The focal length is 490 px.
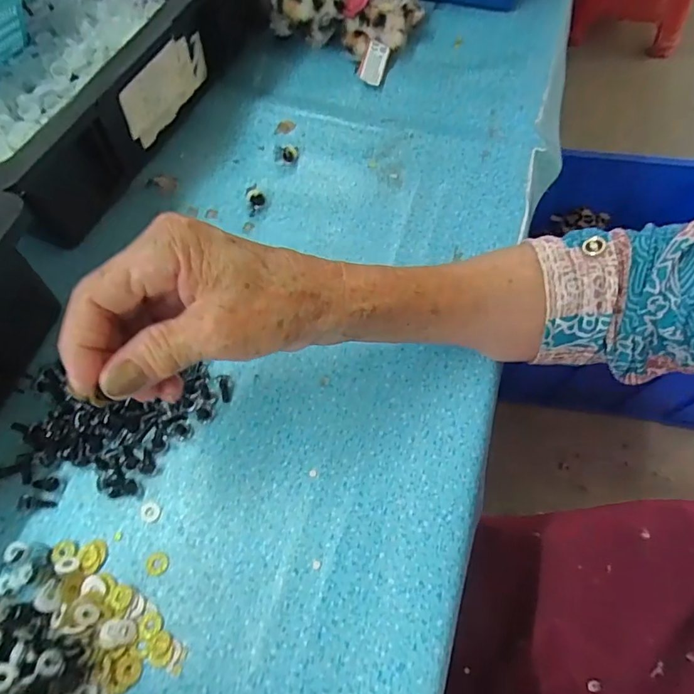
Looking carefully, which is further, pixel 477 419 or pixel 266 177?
pixel 266 177

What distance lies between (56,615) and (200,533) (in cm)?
7.8

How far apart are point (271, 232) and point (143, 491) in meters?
0.20

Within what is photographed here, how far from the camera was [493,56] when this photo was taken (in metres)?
0.47

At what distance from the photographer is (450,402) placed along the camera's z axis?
1.009 feet

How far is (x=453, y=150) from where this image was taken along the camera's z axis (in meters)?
0.41

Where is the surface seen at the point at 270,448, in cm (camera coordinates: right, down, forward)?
(-4.6, 6.1, 29.8)

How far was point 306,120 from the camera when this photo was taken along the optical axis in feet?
1.41

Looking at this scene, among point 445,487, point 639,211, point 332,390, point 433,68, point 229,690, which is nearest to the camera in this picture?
point 229,690

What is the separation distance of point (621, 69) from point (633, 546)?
1687mm

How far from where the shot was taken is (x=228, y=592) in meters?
0.26

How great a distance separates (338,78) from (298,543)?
405 mm

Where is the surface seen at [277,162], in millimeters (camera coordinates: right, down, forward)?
(-58, -153, 410)

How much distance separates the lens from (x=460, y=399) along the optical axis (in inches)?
12.13

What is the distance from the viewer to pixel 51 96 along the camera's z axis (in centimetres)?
43.0

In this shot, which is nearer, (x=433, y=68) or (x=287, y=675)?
(x=287, y=675)

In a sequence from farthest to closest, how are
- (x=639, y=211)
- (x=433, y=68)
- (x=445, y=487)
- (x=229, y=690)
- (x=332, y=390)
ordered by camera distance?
(x=639, y=211), (x=433, y=68), (x=332, y=390), (x=445, y=487), (x=229, y=690)

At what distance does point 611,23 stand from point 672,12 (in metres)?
0.17

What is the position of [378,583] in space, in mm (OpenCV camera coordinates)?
(17, 125, 261)

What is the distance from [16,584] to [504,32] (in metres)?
0.60

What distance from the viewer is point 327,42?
0.47 meters

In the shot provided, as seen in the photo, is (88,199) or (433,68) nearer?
(88,199)

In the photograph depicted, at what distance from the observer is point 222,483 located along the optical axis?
0.29 m
